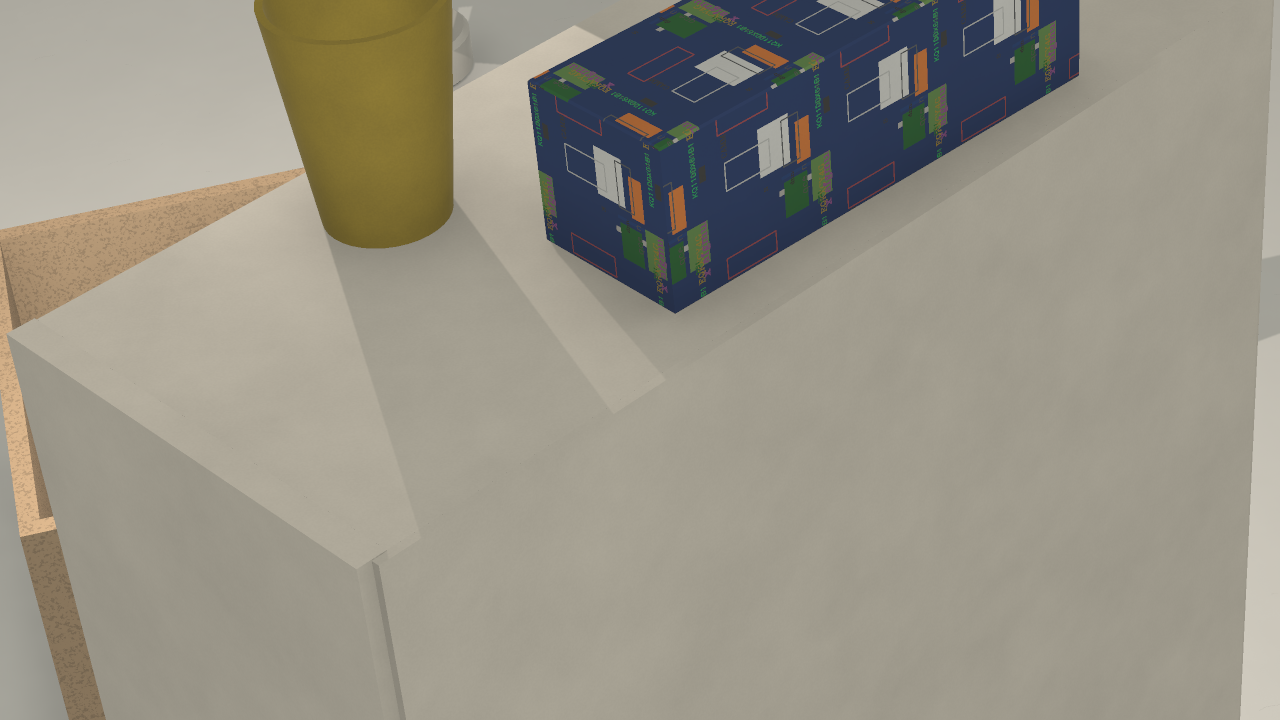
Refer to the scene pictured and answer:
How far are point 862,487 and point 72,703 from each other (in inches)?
25.99

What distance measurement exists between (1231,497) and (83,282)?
78.5 centimetres

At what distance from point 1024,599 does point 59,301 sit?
31.25 inches

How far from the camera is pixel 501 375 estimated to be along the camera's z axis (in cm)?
100.9

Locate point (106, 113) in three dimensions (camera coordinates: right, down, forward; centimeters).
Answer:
(-39.7, -18.3, 222.3)

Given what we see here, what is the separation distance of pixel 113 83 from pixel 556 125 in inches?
50.69

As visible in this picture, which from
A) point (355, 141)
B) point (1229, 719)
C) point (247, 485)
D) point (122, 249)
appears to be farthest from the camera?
point (122, 249)

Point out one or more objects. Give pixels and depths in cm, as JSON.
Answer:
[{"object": "box", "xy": [770, 122], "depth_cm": 102.1}]

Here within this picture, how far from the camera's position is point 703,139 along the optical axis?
39.43 inches

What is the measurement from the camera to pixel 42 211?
212.1 centimetres

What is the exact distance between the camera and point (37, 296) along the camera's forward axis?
181.0 cm

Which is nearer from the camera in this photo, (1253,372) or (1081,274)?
(1081,274)

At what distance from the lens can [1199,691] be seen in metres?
1.364

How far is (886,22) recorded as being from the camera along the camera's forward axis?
104.3 centimetres

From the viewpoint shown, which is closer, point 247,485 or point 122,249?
point 247,485

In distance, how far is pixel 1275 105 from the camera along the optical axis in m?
2.097

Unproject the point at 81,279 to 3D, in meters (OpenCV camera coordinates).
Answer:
(-0.338, -0.049, 1.810)

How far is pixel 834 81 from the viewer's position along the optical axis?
1035mm
